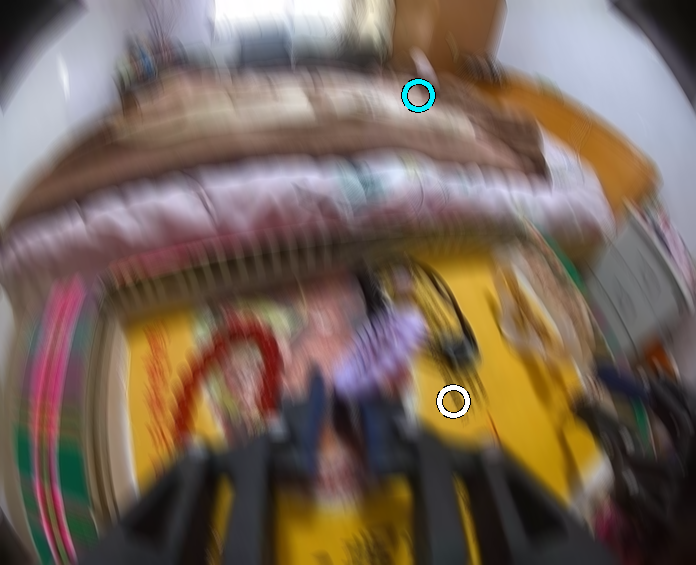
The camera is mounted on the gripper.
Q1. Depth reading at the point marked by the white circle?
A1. approximately 5.2 inches

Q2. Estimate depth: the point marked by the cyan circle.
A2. approximately 40.4 inches

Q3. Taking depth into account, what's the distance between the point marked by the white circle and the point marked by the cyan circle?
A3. approximately 58.0 inches

